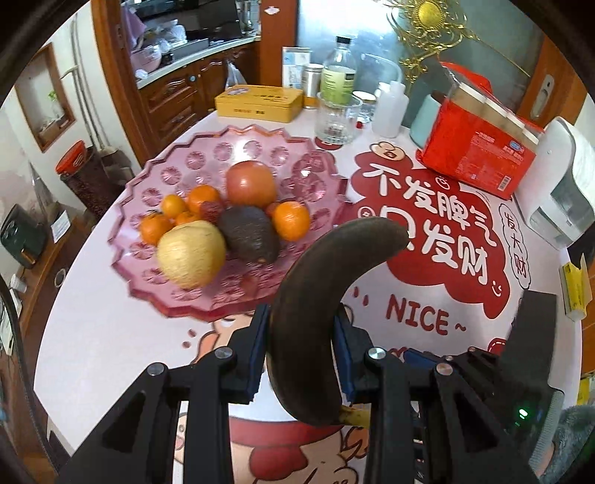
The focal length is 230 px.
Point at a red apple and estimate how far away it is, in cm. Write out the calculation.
Location: (251, 182)
Edges: (225, 180), (277, 187)
Size in the image = sqrt((277 - 225)^2 + (187 - 180)^2) = 52 px
Real size: about 6.1 cm
Distance = focal length * real size / size in the image = 230 * 6.1 / 52 = 27.0 cm
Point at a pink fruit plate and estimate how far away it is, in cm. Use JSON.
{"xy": [156, 179], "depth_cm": 26.0}
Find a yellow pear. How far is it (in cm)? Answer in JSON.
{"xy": [192, 253], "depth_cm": 17.6}
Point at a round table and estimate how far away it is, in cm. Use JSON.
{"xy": [112, 335], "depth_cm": 20.0}
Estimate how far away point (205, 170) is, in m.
0.30
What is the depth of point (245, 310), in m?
0.17
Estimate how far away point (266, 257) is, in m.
0.21
